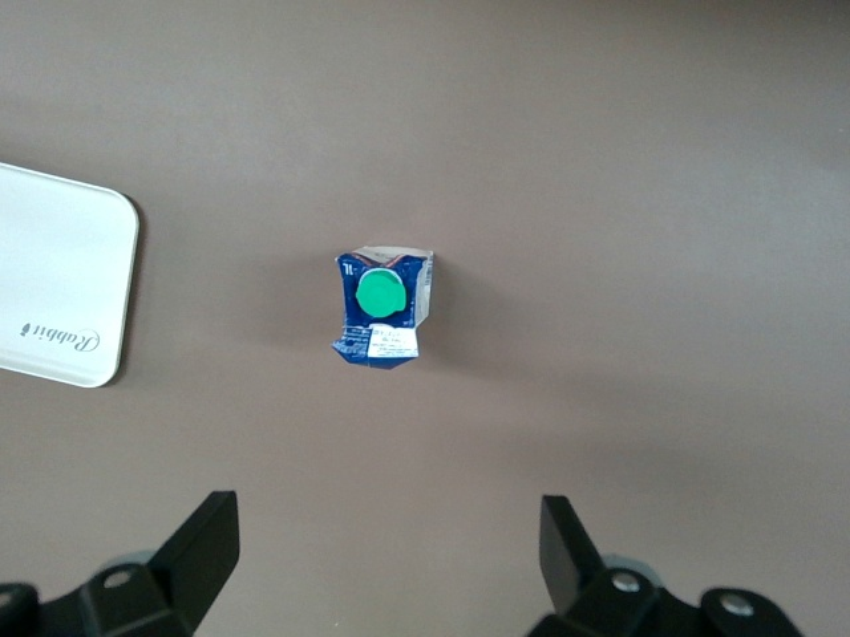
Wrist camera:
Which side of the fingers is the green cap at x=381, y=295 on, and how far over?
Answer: Left: 0.019 metres.
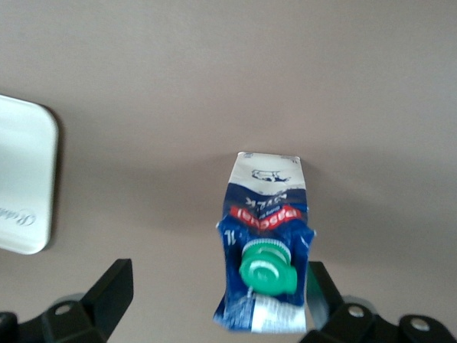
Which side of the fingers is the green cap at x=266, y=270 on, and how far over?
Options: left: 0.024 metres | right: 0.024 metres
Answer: right: 0.024 metres
